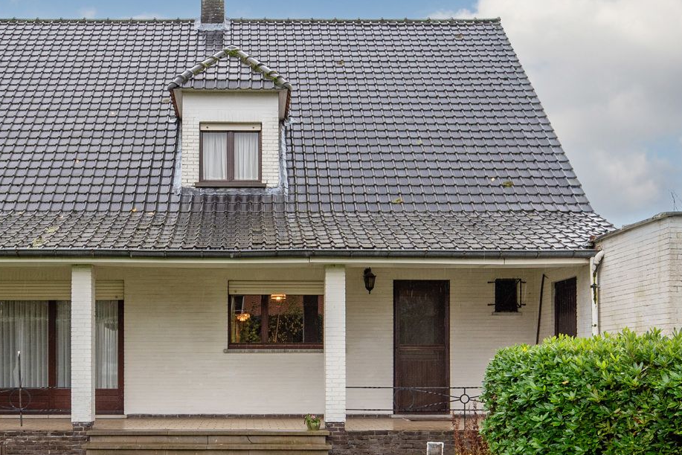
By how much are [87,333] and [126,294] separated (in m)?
1.75

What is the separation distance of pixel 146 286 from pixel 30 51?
6946 mm

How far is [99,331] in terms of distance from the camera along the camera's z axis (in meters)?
11.5

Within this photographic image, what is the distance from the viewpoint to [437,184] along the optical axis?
41.7 feet

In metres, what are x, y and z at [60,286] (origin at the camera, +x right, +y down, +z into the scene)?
(-4.90, 1.01, 11.43)

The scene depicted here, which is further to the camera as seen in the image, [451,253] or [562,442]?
[451,253]

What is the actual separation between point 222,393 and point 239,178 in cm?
386

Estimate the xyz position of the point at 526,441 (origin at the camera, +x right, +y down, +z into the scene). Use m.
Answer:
(1.77, 2.09, 6.81)

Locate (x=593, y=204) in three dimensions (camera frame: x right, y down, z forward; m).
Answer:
(4.38, -0.36, 13.00)

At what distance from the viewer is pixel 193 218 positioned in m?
11.3

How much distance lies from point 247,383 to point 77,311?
325 centimetres

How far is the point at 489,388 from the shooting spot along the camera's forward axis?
790 cm

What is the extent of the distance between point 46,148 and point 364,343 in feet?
22.6

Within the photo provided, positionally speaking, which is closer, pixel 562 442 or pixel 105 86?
pixel 562 442

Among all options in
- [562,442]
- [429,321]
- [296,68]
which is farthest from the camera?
[296,68]

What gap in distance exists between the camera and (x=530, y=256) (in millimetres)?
10606

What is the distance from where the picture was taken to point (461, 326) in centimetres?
1223

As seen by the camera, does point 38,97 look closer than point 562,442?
No

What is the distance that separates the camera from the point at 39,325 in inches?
452

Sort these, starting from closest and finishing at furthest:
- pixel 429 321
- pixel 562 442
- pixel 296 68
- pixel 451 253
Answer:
pixel 562 442
pixel 451 253
pixel 429 321
pixel 296 68

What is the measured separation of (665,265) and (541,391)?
11.0 feet

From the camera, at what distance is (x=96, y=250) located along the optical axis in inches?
378

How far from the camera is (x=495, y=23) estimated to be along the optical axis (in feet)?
56.3
